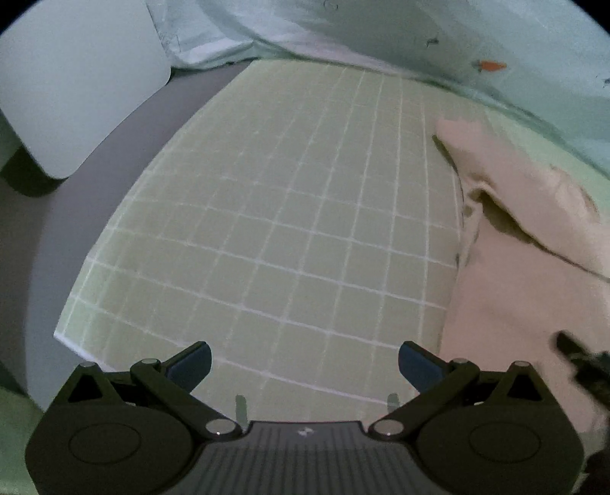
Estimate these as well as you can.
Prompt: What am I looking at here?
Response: A black robotic gripper is poised over a green gridded cloth, with a pink cloth lying to the right.

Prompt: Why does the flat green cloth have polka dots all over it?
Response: It doesn't have polka dots; it has a grid of pale lines.

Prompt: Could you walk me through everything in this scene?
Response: A black two-fingered gripper reaches in from the bottom, over a flat green cloth with a pale grid of lines. A rumpled pink cloth lies on the right, with part of another dark gripper near the edge. Pale bluish fabric with small coloured motifs runs along the top, and a rounded white panel sits at the upper left above a grey surface.

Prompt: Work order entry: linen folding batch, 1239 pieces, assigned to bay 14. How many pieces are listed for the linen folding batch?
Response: 1239 pieces

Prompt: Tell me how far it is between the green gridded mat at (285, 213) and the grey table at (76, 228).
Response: I get 28.6 cm.

